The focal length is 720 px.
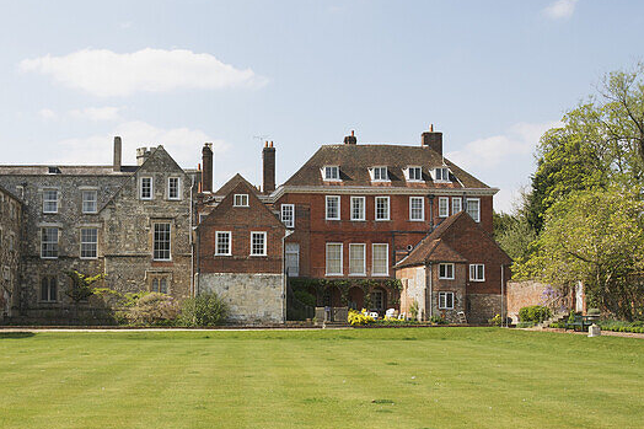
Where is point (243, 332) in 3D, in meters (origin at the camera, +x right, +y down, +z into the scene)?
(-3.97, 5.96, 35.46)

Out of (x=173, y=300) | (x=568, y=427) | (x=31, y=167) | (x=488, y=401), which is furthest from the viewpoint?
(x=31, y=167)

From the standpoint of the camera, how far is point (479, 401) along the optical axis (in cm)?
1285

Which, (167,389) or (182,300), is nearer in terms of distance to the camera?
(167,389)

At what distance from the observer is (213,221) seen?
1791 inches

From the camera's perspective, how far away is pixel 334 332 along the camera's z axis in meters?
35.4

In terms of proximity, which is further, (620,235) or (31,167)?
(31,167)

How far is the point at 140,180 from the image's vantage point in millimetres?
47803

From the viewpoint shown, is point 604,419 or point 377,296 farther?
point 377,296

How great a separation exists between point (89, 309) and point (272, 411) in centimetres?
3903

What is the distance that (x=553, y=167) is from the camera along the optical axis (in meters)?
67.1

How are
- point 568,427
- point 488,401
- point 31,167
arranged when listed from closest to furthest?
1. point 568,427
2. point 488,401
3. point 31,167

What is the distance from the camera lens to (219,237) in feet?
149

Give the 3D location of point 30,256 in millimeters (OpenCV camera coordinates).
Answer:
(-21216, 2980, 49440)

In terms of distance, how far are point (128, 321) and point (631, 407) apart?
110 ft

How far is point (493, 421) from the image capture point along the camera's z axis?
35.8ft

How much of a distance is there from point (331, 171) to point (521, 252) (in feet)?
63.4

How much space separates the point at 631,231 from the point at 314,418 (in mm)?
29878

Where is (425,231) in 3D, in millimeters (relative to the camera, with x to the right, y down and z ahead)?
(7564, 1438, 55927)

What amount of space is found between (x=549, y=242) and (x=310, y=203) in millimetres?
19266

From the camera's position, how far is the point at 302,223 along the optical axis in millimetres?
54080

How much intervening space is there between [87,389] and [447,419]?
683 cm

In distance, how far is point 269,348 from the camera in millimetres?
25294
